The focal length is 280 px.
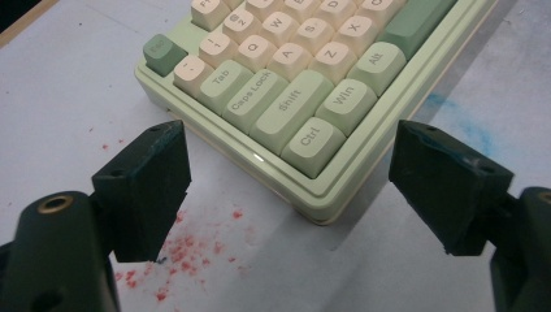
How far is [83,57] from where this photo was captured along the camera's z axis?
242 mm

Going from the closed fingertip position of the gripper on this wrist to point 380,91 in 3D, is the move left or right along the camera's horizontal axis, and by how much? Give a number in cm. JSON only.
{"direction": "right", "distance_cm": 4.0}

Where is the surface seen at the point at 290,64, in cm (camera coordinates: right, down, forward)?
(0.7, -4.3, 13.2)

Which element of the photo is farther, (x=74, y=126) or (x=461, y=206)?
(x=74, y=126)

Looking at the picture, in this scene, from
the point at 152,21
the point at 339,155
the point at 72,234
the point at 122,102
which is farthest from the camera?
the point at 152,21

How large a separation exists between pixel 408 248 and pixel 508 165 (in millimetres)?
55

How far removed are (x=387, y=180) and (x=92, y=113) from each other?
20.3 cm

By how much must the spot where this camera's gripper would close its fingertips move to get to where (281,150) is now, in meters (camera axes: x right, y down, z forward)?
(-0.002, 0.002, 0.012)

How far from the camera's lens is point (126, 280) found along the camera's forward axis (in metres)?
0.137

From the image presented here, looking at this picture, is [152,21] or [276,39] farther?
[152,21]

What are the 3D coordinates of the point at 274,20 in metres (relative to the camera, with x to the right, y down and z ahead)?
(-0.001, -0.072, 0.148)

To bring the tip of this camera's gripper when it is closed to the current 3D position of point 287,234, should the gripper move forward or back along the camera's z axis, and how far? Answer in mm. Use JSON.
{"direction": "forward", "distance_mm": 20}

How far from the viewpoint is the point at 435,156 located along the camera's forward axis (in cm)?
8.1

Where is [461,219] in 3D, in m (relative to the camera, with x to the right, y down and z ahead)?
(0.049, 0.016, 0.073)

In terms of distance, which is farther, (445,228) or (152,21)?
(152,21)

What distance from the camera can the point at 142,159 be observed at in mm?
77

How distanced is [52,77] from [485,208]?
30.9 cm

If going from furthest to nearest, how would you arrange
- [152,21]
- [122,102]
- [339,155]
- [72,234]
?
[152,21] → [122,102] → [339,155] → [72,234]

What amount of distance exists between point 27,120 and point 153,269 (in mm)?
181

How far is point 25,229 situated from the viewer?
6.1 cm

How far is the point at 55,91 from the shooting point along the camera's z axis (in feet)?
0.754

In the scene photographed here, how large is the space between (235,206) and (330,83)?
2.90 inches

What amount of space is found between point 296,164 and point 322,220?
2.7 centimetres

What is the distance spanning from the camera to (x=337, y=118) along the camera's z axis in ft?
0.380

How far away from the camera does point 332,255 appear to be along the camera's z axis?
0.389ft

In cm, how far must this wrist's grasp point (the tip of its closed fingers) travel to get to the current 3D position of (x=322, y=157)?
1.5

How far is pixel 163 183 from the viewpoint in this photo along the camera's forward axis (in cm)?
8.5
